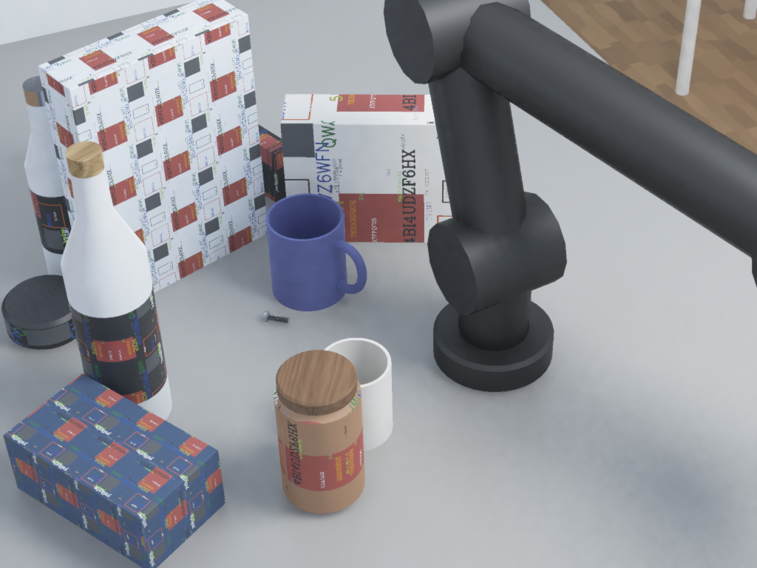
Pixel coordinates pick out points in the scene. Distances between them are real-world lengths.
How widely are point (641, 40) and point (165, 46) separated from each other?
2072 millimetres

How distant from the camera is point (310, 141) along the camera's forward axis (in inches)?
58.16

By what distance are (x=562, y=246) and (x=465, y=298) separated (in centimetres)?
10.2

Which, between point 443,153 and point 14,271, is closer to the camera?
point 443,153

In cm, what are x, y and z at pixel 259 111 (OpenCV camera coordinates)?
(-14.9, -21.5, 176.7)

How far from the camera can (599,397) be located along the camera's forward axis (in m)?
1.369

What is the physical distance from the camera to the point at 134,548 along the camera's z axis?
1.211m

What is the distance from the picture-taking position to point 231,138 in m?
1.468

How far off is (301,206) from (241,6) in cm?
58.5

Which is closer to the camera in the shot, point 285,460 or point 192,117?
point 285,460

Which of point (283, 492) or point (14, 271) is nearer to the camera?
point (283, 492)

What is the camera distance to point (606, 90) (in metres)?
1.149

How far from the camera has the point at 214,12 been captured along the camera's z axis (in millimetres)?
1404

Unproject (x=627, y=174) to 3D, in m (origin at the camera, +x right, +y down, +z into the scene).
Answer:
(0.202, -0.089, 1.151)

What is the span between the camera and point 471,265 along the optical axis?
1.279m

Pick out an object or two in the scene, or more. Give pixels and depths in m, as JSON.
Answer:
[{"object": "jar", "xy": [320, 431], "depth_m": 1.191}, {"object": "bottle", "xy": [111, 291], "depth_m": 1.230}]

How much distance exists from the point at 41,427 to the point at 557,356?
50.6 cm

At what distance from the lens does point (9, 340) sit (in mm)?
1452
